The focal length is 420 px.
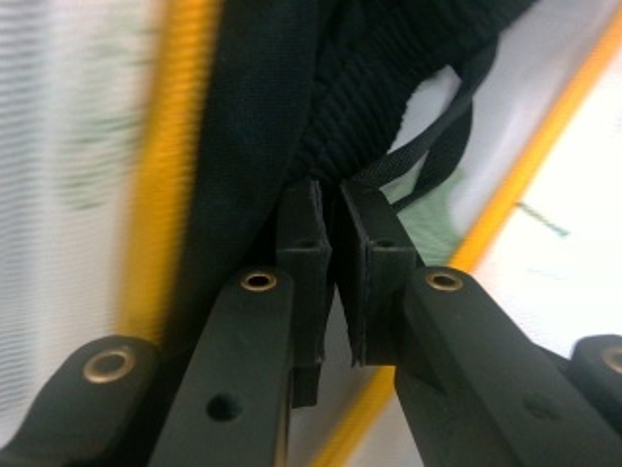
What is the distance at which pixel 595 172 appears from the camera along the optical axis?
0.381 ft

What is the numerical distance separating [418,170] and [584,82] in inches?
2.49

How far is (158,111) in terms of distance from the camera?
2.96 inches

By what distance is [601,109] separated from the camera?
4.86 inches

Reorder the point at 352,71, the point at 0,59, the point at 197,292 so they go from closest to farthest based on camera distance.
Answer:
the point at 0,59
the point at 197,292
the point at 352,71

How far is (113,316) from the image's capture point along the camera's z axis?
0.276 feet

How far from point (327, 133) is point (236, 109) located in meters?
0.029

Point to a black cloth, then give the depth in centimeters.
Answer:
(374, 88), 10.6 centimeters

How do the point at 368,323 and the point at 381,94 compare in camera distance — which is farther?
the point at 381,94

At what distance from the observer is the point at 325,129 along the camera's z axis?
0.104 m

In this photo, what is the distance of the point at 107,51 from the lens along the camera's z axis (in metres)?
0.068

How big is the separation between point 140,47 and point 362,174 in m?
0.058

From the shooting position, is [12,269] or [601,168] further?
[601,168]

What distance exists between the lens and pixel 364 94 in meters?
0.105

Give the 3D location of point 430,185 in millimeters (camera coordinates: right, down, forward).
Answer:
(31, -12, 110)

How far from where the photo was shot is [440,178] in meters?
0.110

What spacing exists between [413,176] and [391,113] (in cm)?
1.7

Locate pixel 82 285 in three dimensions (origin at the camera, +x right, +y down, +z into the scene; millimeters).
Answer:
(-45, 10, 82)
